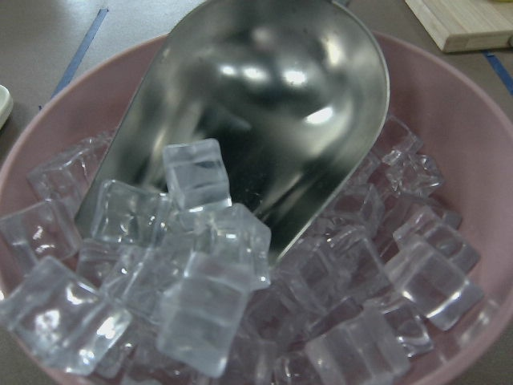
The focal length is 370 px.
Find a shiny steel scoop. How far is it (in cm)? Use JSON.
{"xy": [280, 79], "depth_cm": 18.1}
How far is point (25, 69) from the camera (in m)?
0.37
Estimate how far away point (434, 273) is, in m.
0.13
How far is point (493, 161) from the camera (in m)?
0.16
